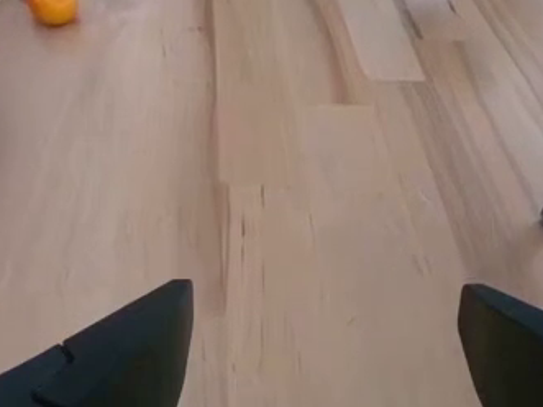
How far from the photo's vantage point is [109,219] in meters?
0.244

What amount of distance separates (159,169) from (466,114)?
18.4 centimetres

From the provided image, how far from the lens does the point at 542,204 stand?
276 millimetres

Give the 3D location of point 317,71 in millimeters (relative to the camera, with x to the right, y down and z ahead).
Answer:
(29, -82, 335)

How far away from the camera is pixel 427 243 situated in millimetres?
251

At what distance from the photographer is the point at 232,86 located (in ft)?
1.040

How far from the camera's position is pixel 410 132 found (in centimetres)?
30.4

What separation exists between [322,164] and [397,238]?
0.057m

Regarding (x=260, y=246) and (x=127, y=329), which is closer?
(x=127, y=329)

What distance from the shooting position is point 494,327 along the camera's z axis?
9.2 cm

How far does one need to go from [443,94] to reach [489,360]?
0.266 m

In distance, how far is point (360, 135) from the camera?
29.8cm

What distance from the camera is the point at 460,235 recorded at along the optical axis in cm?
25.6

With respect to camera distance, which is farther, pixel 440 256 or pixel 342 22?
pixel 342 22

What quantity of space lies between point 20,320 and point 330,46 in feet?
0.817

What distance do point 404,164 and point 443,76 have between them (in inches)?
3.70

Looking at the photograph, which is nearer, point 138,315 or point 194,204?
point 138,315

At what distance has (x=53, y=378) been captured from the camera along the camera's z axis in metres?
0.066

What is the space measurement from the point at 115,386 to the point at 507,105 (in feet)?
1.055

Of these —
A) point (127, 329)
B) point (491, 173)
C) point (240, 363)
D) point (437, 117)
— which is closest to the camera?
point (127, 329)

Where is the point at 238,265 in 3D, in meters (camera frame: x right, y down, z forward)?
(-0.014, 0.027, 0.234)

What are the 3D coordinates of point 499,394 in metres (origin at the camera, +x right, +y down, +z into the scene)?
(0.039, 0.033, 0.090)

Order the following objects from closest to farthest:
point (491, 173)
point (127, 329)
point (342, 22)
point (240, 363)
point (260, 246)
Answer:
1. point (127, 329)
2. point (240, 363)
3. point (260, 246)
4. point (491, 173)
5. point (342, 22)
